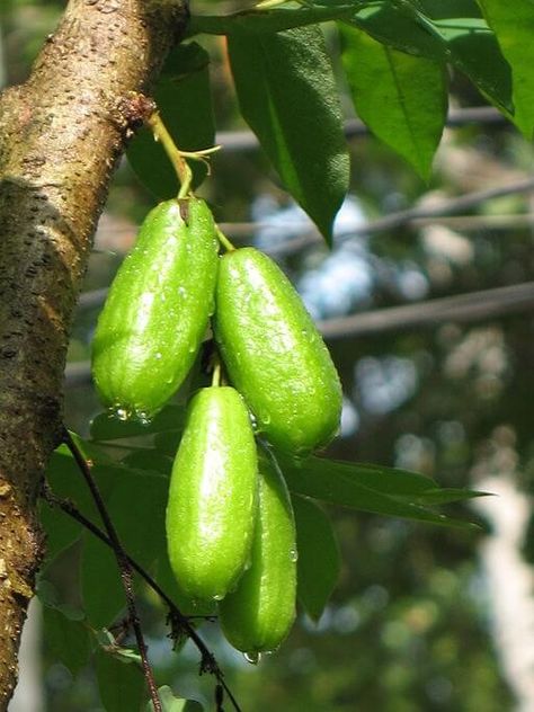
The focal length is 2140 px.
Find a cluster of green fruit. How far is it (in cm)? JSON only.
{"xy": [221, 419], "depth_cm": 57.5}
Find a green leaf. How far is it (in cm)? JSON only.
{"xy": [294, 114], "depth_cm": 68.6}
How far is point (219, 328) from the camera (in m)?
0.596
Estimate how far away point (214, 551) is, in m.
0.558
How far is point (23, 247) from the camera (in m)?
0.573
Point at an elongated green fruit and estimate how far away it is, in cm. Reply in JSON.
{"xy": [158, 309], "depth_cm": 57.9}
